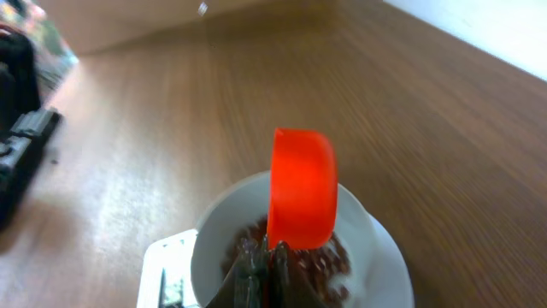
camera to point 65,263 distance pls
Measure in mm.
302 mm.
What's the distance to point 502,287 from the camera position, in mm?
208 mm.
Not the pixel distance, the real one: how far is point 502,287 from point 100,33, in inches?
38.9 in.
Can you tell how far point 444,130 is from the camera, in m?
0.330 m.
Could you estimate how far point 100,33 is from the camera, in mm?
789 mm.
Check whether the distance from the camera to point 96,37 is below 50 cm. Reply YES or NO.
NO.
